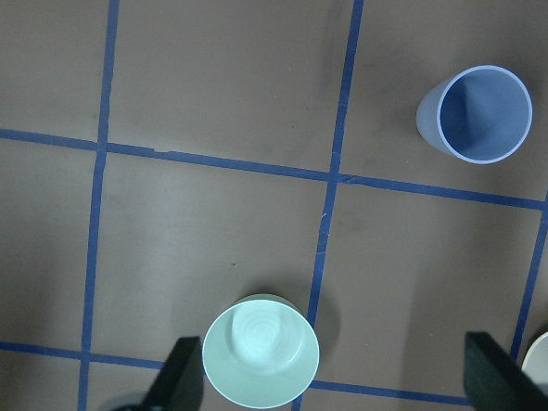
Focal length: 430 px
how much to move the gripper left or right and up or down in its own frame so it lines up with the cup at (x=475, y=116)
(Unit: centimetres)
15.8 right, 10.2 up

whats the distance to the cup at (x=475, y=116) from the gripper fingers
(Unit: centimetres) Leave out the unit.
33.2

